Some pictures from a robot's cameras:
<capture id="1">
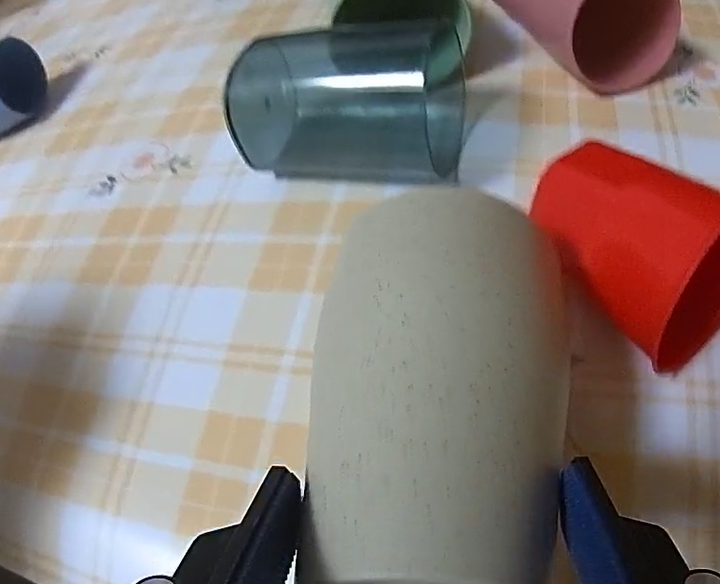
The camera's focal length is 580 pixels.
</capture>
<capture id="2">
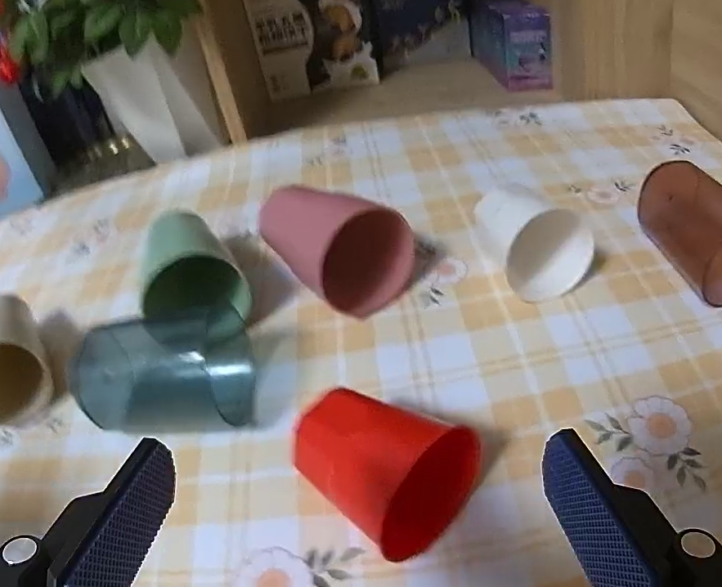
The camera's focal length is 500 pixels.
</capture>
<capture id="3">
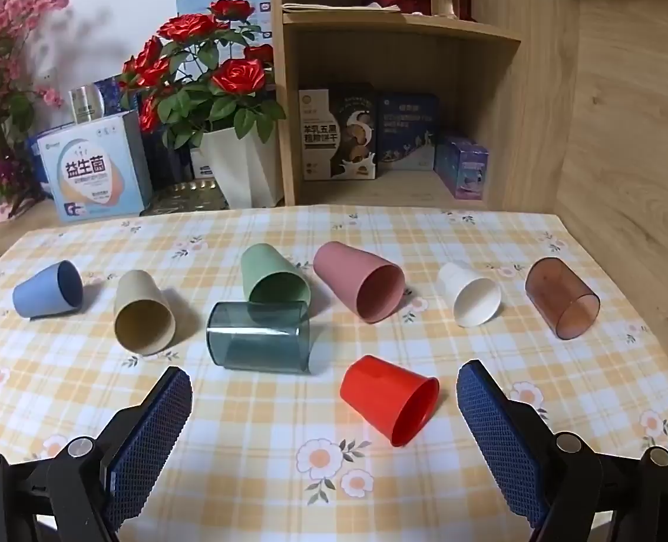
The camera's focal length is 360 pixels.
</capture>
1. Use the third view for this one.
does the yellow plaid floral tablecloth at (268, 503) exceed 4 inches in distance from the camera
Yes
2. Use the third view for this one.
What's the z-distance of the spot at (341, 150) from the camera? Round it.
The camera is 32 inches from the spot at (341, 150).
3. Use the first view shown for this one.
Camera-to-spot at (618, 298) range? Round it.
That's 6 inches.
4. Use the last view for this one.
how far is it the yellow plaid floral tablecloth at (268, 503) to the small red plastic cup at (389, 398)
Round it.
Around 5 inches, point to point.
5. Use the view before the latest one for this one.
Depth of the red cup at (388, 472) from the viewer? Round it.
The camera is 7 inches from the red cup at (388, 472).
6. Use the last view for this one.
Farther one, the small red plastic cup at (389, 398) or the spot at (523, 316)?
The spot at (523, 316).
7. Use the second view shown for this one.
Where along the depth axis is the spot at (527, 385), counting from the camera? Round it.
About 10 inches.
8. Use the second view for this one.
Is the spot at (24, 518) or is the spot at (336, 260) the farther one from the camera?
It would be the spot at (336, 260).
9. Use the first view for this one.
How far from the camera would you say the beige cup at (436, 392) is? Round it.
About 4 inches from the camera.
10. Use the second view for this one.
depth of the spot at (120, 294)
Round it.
Roughly 15 inches.
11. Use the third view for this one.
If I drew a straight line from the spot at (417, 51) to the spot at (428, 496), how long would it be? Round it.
Just about 37 inches.
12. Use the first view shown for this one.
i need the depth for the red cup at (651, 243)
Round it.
Somewhere near 6 inches.
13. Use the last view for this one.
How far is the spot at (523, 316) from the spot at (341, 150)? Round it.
Straight line: 22 inches.
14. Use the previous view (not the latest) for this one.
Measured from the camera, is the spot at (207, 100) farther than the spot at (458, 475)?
Yes
